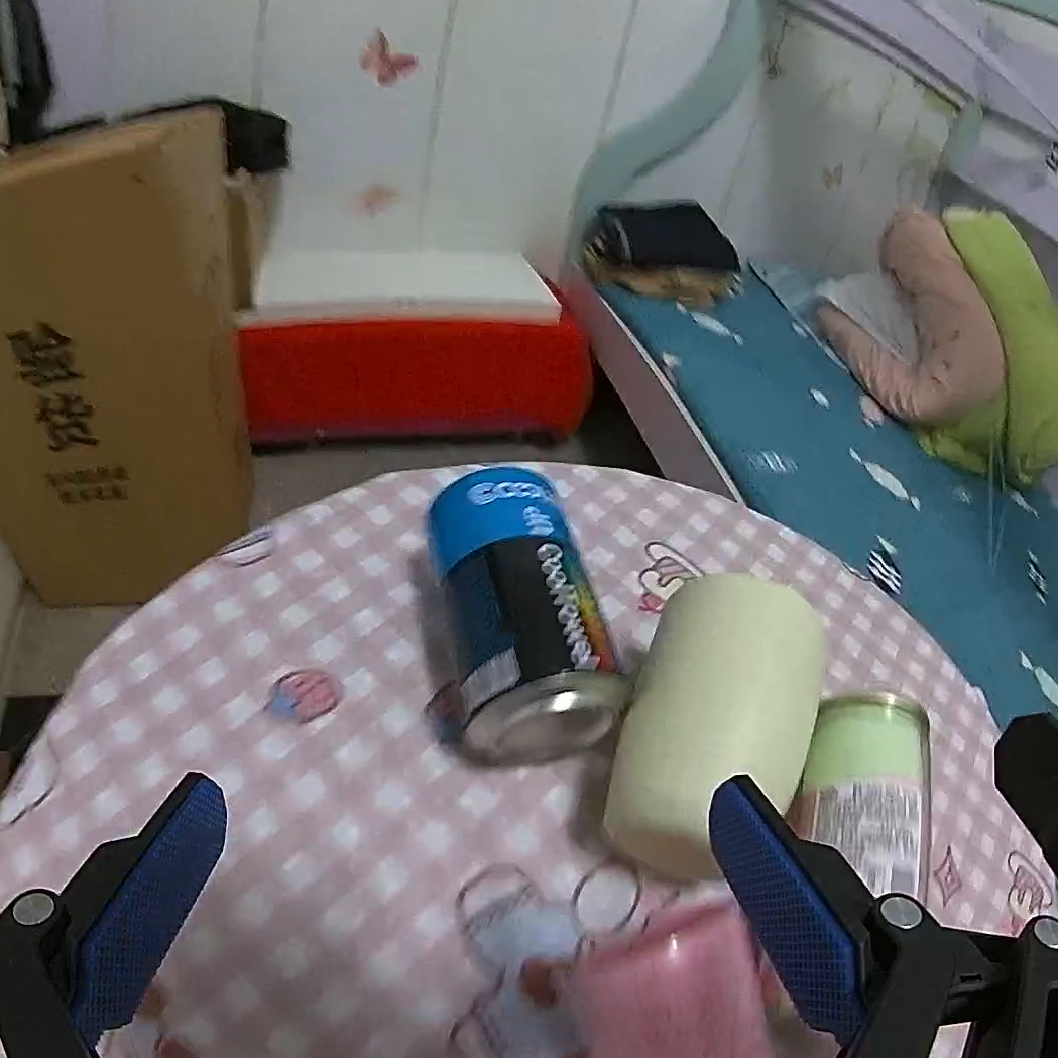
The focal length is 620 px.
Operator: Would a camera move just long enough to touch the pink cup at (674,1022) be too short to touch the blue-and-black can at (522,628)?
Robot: Yes.
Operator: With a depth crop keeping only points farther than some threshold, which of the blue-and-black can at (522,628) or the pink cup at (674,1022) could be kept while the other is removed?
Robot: The blue-and-black can.
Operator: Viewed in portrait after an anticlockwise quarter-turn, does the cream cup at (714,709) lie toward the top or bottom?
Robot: Top.
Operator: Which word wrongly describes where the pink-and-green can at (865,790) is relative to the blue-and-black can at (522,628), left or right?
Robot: Left.
